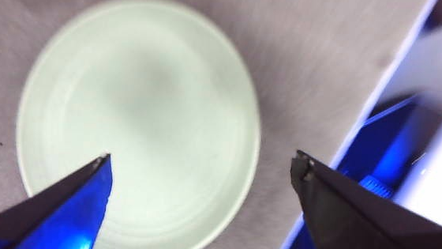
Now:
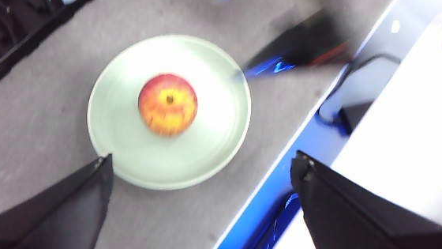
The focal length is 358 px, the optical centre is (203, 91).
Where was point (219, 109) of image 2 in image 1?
[213, 116]
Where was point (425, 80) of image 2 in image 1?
out of view
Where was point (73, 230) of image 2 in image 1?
on the gripper
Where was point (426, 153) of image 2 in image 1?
out of view
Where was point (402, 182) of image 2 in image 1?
out of view
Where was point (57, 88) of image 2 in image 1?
out of view
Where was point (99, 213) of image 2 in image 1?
on the gripper
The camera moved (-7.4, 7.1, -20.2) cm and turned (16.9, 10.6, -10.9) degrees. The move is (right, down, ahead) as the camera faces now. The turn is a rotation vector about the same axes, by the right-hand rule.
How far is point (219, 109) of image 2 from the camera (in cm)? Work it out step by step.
In image 1: (213, 116)
Lens distortion: small
Corrected for the turn = (213, 116) rotated by (-16.9, -10.6, 10.9) degrees = (129, 223)
Parallax in y = 223 - 109 = 114 px
Pixels from centre = 223 - 91 = 132 px
Depth = (focal length * move down - pixels from centre * move ahead) / parallax = (358 * 7.1 - 132 * (-20.2)) / 114 = (2541.8 - (-2666.4)) / 114 = 5208.2 / 114 = 45.7 cm
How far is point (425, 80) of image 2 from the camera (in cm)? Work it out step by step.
In image 1: out of view, so can't triangulate
Depth ≈ 45.6 cm
